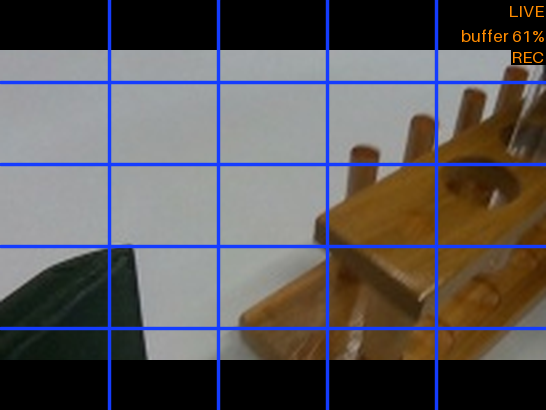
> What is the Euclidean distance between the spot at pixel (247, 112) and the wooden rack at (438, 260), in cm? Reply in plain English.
A straight line from the spot at pixel (247, 112) to the wooden rack at (438, 260) would be 21.6 centimeters long.
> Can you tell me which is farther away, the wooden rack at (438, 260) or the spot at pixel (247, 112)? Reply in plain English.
Between the wooden rack at (438, 260) and the spot at pixel (247, 112), the object deeper in the scene is the spot at pixel (247, 112).
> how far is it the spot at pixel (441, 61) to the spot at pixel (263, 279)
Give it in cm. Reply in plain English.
Taking depth into account, the spot at pixel (441, 61) and the spot at pixel (263, 279) are 22.7 centimeters apart.
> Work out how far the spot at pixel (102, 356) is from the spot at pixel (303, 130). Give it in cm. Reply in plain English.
Going straight from the spot at pixel (102, 356) to the spot at pixel (303, 130) covers 25.1 centimeters.
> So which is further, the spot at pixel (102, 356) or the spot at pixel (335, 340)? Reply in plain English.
Of the spot at pixel (102, 356) and the spot at pixel (335, 340), the more distant from the viewpoint is the spot at pixel (335, 340).
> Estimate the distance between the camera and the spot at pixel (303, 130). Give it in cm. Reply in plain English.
The spot at pixel (303, 130) appears at a camera distance of 31.8 centimeters.
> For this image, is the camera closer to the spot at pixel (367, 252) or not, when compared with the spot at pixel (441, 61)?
yes
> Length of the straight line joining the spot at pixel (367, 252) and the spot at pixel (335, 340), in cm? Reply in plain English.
Between the spot at pixel (367, 252) and the spot at pixel (335, 340), the distance is 7.5 centimeters.
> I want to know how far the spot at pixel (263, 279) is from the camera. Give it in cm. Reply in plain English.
The distance from the camera to the spot at pixel (263, 279) is 23.9 centimeters.
